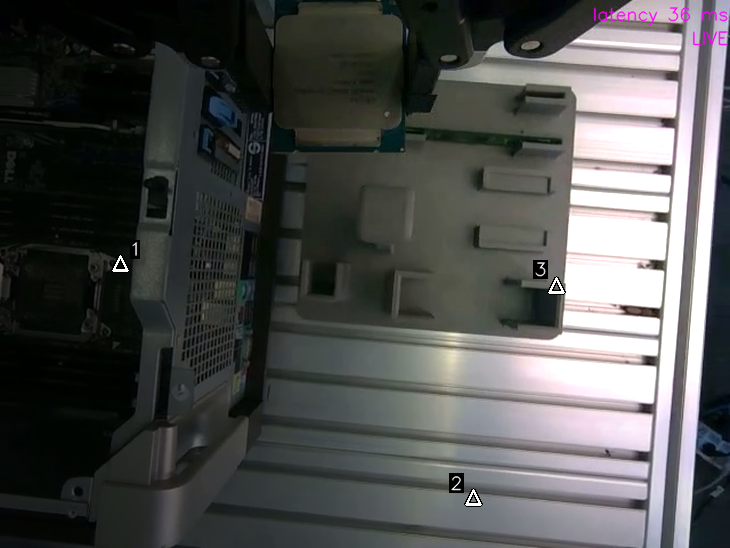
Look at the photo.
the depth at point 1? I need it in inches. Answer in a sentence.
The camera is 14.5 inches from point 1.
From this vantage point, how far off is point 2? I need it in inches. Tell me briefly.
Somewhere near 14.7 inches.
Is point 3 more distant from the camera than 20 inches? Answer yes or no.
No
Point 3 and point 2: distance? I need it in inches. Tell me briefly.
7.5 inches
